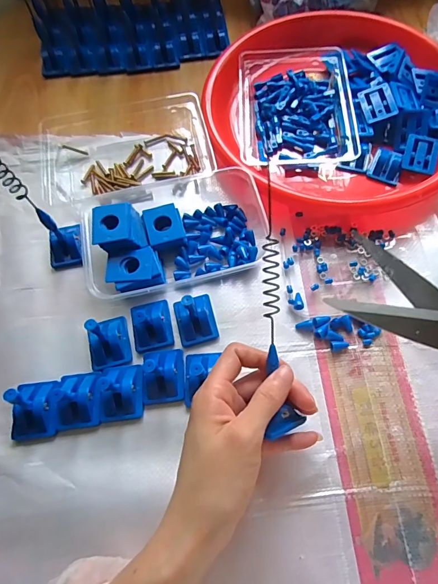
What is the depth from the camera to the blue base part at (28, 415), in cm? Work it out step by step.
Opposite edges: (31, 383), (31, 441)
Real size parallel to the image plane ≈ 4.5 cm
Size in the image = 441 − 383 = 58 px
Focal length ≈ 390 px
Distance from the camera = focal length × real size / size in the image = 390 × 4.5 / 58 = 30.3 cm
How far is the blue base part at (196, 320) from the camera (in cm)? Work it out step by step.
Opposite edges: (187, 295), (199, 344)
Real size parallel to the image plane ≈ 4.4 cm
Size in the image = √((199 − 187)² + (344 − 295)²) = 50 px
Distance from the camera = focal length × real size / size in the image = 390 × 4.4 / 50 = 34.3 cm
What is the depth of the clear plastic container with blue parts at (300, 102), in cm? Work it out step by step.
Opposite edges: (236, 122), (358, 123)
Real size parallel to the image plane ≈ 13.9 cm
Size in the image = √((358 − 236)² + (123 − 122)²) = 122 px
Distance from the camera = focal length × real size / size in the image = 390 × 13.9 / 122 = 44.4 cm
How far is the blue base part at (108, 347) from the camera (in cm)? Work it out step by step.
Opposite edges: (91, 319), (102, 370)
Real size parallel to the image plane ≈ 4.4 cm
Size in the image = √((102 − 91)² + (370 − 319)²) = 52 px
Distance from the camera = focal length × real size / size in the image = 390 × 4.4 / 52 = 33.0 cm
